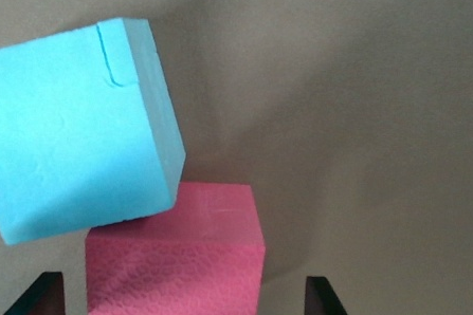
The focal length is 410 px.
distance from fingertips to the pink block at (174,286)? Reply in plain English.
Straight-line range from the fingertips to the pink block at (174,286): 2.9 cm.
